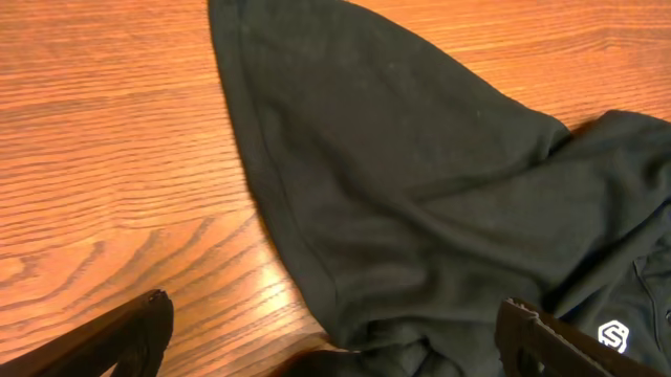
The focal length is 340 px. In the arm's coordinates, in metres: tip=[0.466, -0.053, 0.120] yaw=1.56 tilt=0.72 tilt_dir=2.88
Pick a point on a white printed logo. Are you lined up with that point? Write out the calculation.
White printed logo: pixel (613, 331)
Where the gripper would land if lowered vertically: (292, 288)
Error right in the image ≈ 0.230 m
Error up in the image ≈ -0.032 m
Image right, in the arm's axes = (cos(yaw), sin(yaw)) = (cos(1.56), sin(1.56)) = (0.011, 1.000)
Image up, in the arm's axes = (-sin(yaw), cos(yaw)) = (-1.000, 0.011)
Move = error right × image right + error up × image up = 0.230 × (0.011, 1.000) + (-0.032) × (-1.000, 0.011) = (0.035, 0.230) m
New position = tip + move = (0.466, -0.053) + (0.035, 0.230) = (0.501, 0.177) m
Length of the move = √(0.035² + 0.230²) = 0.233 m
Lined up (within 0.02 m)? 0.233 ≥ 0.02, so no
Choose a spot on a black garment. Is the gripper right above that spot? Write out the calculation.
Black garment: pixel (444, 208)
Where the gripper would land if lowered vertically: (292, 288)
Error right in the image ≈ 0.102 m
Error up in the image ≈ 0.053 m
Image right, in the arm's axes = (cos(yaw), sin(yaw)) = (cos(1.56), sin(1.56)) = (0.011, 1.000)
Image up, in the arm's axes = (-sin(yaw), cos(yaw)) = (-1.000, 0.011)
Move = error right × image right + error up × image up = 0.102 × (0.011, 1.000) + 0.053 × (-1.000, 0.011) = (-0.052, 0.103) m
New position = tip + move = (0.466, -0.053) + (-0.052, 0.103) = (0.414, 0.050) m
Length of the move = √((-0.052)² + 0.103²) = 0.115 m
Lined up (within 0.02 m)? 0.115 ≥ 0.02, so no
